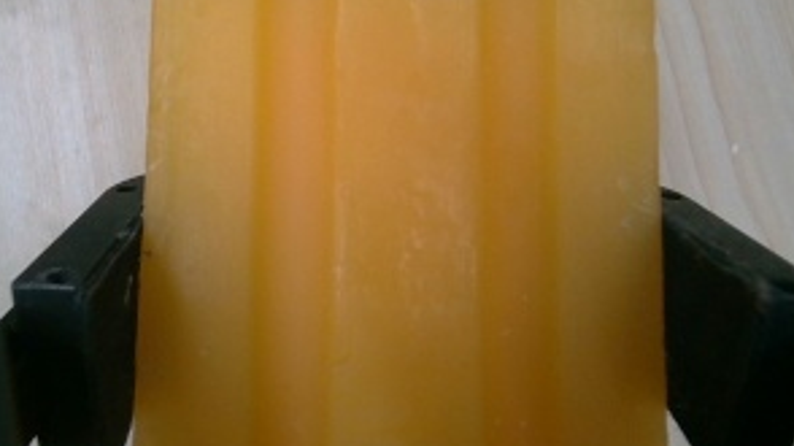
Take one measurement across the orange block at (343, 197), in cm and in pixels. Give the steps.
Real span ~ 6.7 cm
Opposite edges: (144, 197), (657, 197)
Span in the image = 657 - 144 = 513 px
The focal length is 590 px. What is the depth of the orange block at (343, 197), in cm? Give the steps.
Distance from the camera = focal length * real span / span in the image = 590 * 6.7 / 513 = 7.7 cm
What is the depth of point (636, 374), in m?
0.075
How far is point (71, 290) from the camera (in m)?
0.063
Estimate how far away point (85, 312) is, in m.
0.064
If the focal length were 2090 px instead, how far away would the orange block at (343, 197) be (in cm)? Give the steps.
Distance from the camera = focal length * real span / span in the image = 2090 * 6.7 / 513 = 27.3 cm
